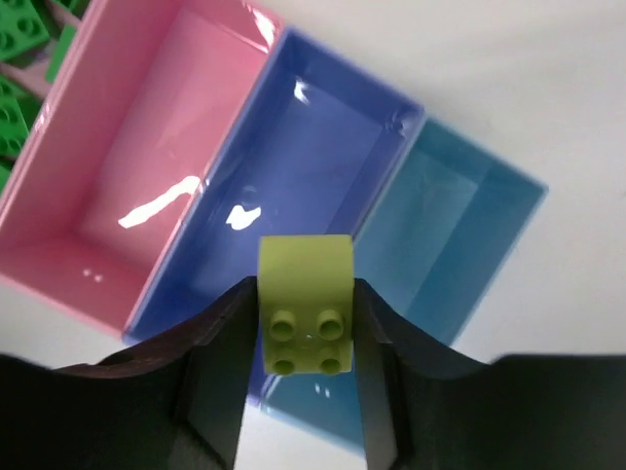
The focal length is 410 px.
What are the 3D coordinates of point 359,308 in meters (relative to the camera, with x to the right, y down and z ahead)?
(0.013, 0.021, 0.115)

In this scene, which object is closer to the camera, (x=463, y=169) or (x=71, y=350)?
(x=463, y=169)

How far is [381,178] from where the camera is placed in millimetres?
191

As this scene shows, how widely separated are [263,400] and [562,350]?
0.732 feet

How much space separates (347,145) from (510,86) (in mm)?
114

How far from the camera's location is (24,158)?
18.0 centimetres

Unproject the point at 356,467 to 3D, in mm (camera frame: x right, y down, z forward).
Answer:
(31, 169, 290)

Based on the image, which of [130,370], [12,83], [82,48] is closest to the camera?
[130,370]

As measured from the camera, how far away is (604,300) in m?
0.28

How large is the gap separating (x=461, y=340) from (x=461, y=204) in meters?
0.10

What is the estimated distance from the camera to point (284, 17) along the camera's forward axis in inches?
9.64

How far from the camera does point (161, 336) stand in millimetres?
91

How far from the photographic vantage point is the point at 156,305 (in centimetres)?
21.6

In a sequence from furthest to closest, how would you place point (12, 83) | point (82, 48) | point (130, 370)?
point (12, 83) > point (82, 48) > point (130, 370)

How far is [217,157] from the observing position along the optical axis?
0.608ft

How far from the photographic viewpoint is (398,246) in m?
0.27

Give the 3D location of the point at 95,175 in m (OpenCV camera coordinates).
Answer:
(-0.132, -0.036, 0.245)

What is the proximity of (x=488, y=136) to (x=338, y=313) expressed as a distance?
19.2 centimetres

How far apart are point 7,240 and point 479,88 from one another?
279 millimetres

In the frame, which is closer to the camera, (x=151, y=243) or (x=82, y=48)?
(x=82, y=48)

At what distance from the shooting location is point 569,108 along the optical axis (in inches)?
10.34

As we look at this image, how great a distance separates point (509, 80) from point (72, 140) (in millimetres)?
260

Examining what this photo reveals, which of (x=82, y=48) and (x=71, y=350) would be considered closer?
(x=82, y=48)
